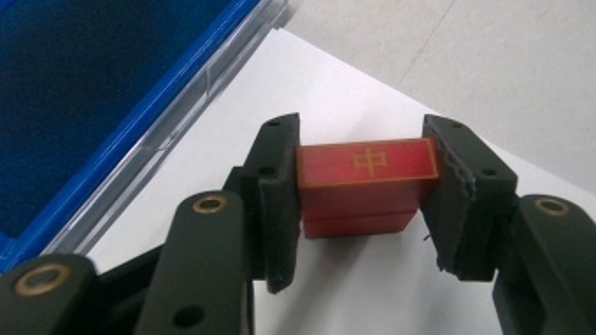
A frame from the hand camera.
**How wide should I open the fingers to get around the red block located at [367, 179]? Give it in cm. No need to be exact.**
Approximately 3 centimetres.

